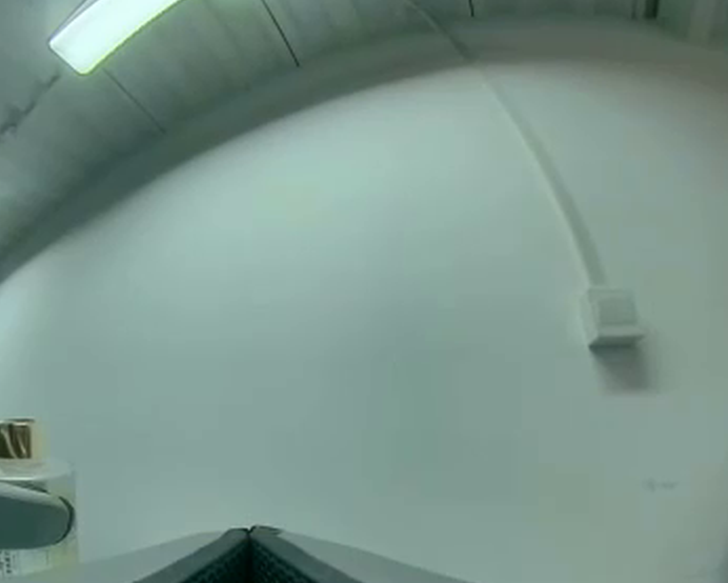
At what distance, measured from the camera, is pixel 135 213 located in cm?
104.4

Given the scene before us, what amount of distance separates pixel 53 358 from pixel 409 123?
143.0cm

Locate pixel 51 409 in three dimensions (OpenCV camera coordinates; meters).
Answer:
(-1.043, 0.364, 0.680)

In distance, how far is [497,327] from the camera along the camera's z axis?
56.5cm

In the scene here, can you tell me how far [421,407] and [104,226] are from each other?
4.678 feet

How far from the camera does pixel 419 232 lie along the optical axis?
692 mm

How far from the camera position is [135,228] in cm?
99.4

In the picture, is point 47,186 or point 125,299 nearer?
point 125,299

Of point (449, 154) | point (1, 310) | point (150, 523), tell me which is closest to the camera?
point (150, 523)

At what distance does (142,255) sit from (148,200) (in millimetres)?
298

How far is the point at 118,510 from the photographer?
48.5 cm

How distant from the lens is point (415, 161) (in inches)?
31.48

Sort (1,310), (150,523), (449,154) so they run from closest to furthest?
(150,523) → (449,154) → (1,310)

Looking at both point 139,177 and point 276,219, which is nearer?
point 276,219

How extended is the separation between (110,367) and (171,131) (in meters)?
1.170

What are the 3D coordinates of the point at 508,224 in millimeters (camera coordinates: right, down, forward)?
(288, -137, 662)

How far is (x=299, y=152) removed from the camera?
0.924 metres

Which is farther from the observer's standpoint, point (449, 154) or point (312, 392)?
point (449, 154)

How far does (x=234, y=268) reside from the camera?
2.495ft

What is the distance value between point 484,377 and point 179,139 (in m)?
1.443

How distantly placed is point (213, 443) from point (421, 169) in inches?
30.39

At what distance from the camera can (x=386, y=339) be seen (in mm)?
591

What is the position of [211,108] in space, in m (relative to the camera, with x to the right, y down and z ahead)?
(-0.609, -0.851, 1.263)
